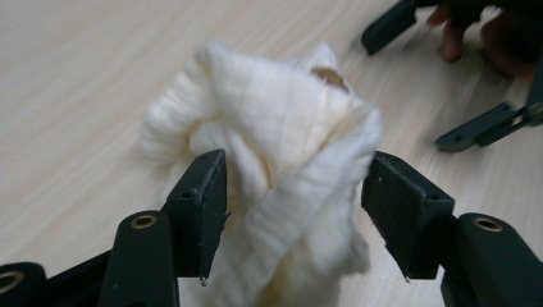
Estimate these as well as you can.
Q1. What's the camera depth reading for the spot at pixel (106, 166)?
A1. About 156 mm

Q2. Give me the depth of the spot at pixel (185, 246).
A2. About 71 mm

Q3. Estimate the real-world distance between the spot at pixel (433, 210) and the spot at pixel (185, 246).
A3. About 63 mm

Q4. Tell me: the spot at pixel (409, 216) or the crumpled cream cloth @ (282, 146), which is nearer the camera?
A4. The spot at pixel (409, 216)

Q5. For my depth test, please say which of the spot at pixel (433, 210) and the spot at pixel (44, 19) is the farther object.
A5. The spot at pixel (44, 19)

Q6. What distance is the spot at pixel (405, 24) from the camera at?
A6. About 204 mm

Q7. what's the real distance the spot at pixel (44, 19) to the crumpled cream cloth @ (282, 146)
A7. About 234 mm

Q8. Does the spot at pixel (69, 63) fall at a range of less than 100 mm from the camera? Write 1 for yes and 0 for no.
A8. 0

